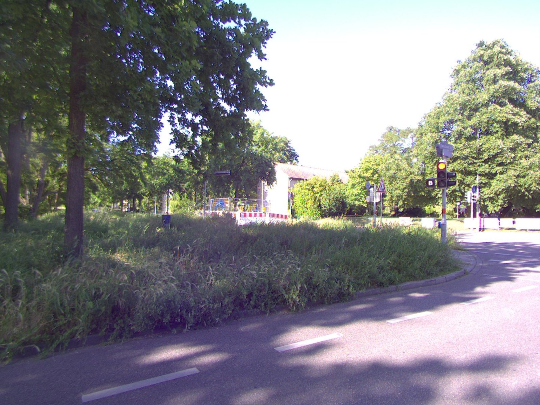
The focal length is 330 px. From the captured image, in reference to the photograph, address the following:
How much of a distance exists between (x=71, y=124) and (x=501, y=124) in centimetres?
3247

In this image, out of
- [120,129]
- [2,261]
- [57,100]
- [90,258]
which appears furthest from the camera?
[120,129]

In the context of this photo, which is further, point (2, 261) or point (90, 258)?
point (90, 258)

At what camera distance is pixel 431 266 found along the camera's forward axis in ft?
26.3

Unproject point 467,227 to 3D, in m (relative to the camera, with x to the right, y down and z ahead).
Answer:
(16.35, 2.00, 28.53)

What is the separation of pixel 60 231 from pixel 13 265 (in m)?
1.07

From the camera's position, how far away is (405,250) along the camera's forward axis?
789 centimetres

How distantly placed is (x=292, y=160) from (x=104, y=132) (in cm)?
7354

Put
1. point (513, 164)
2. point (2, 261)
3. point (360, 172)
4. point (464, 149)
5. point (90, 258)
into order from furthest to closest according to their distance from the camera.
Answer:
point (360, 172)
point (464, 149)
point (513, 164)
point (90, 258)
point (2, 261)

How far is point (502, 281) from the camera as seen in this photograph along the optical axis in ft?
24.4

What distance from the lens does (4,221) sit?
1142 cm

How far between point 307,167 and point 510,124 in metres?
39.7

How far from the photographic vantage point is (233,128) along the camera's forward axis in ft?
19.6

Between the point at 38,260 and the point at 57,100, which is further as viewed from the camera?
the point at 38,260

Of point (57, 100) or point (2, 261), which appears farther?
point (57, 100)

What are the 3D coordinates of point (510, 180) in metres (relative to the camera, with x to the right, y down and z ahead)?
(18.21, -1.60, 26.33)

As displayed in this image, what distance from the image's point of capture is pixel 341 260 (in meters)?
6.58

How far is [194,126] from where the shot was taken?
25.8ft

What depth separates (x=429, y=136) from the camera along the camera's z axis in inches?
1215

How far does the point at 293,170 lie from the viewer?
201 feet

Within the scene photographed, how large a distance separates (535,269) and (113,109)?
34.8ft

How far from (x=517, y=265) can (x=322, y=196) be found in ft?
126

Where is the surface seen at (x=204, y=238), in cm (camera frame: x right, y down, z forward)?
(-157, 82, 781)
